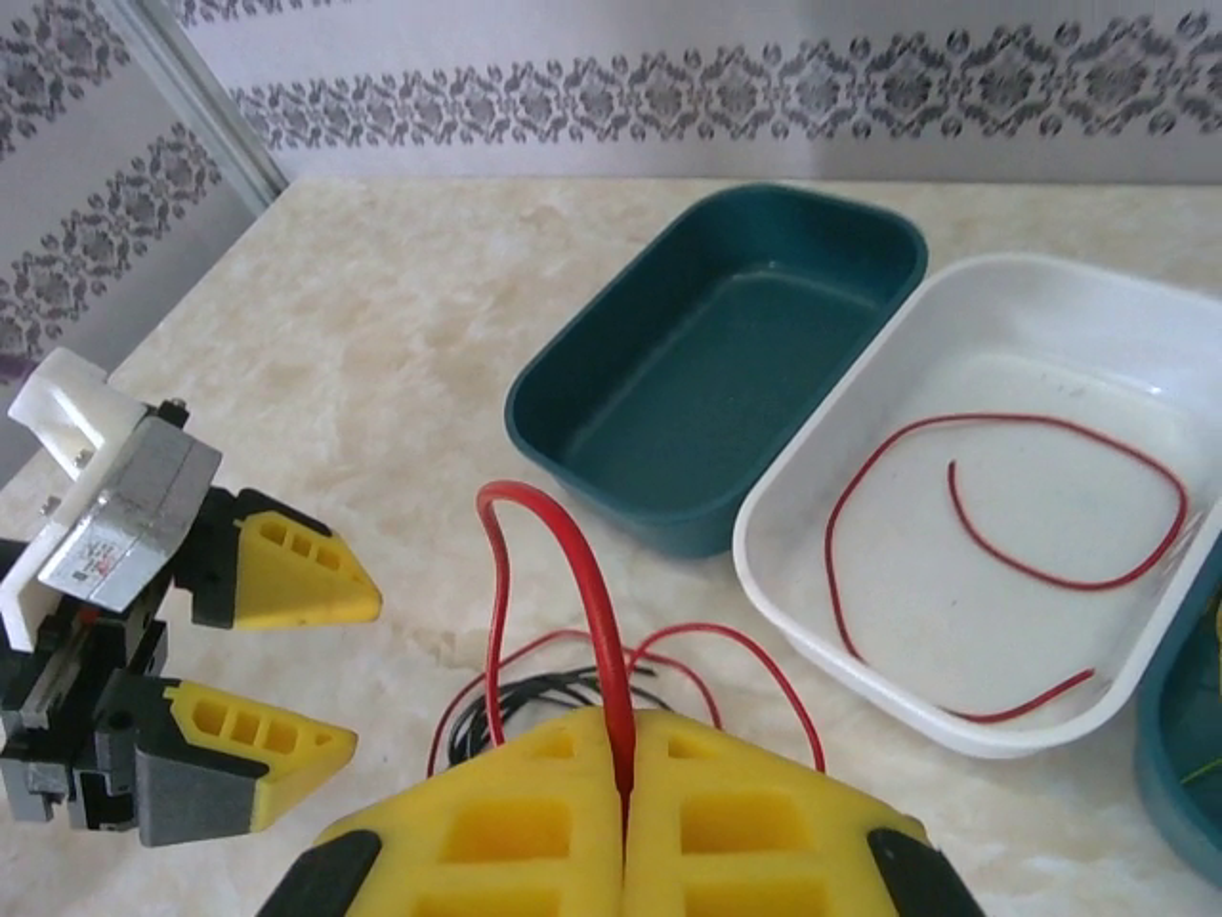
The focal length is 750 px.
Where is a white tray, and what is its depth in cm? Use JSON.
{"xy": [1104, 352], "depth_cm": 39.0}
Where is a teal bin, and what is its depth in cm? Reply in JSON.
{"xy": [663, 400], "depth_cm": 48.5}
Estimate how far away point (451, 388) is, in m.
0.556
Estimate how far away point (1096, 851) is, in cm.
28.8
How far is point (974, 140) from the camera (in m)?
0.504
